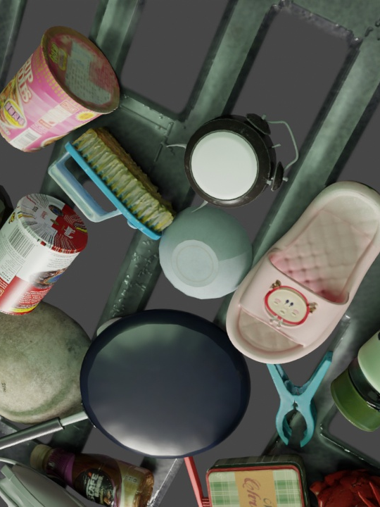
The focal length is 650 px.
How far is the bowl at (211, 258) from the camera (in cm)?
69.5
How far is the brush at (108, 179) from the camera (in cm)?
69.0
